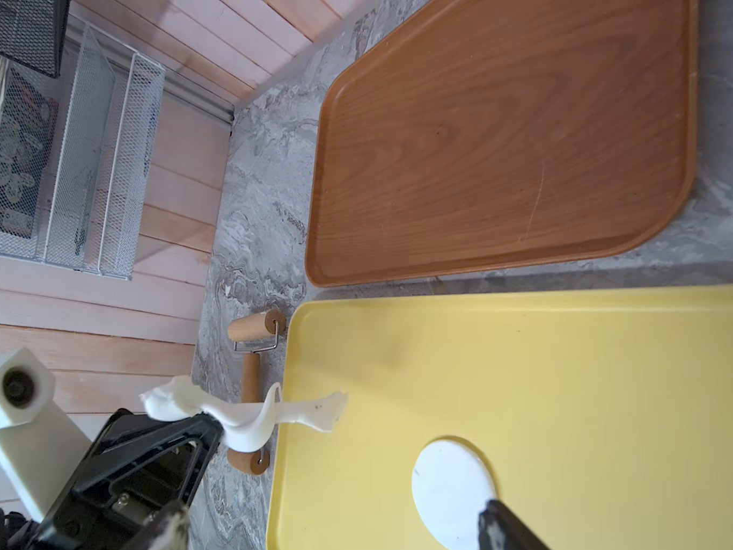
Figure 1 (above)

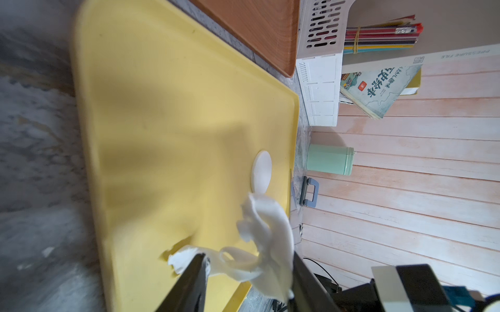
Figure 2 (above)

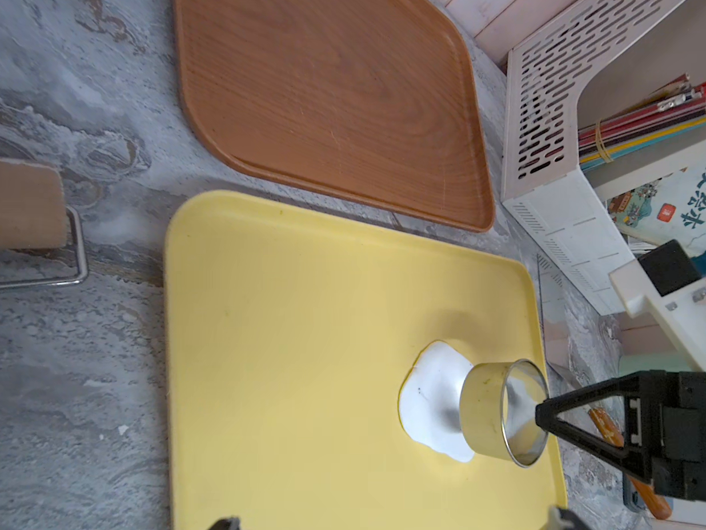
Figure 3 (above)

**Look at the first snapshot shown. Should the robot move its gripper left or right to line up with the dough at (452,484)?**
right

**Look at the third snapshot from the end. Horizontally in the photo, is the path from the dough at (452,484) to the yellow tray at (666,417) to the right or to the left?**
right

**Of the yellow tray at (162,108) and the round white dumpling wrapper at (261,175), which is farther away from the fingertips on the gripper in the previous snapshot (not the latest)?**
round white dumpling wrapper

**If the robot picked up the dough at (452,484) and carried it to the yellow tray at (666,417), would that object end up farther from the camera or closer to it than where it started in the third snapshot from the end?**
closer

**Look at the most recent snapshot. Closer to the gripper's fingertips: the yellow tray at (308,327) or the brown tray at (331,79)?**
yellow tray

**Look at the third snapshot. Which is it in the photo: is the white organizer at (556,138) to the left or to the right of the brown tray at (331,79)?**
right

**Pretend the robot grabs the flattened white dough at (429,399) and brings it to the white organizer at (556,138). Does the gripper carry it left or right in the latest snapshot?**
right

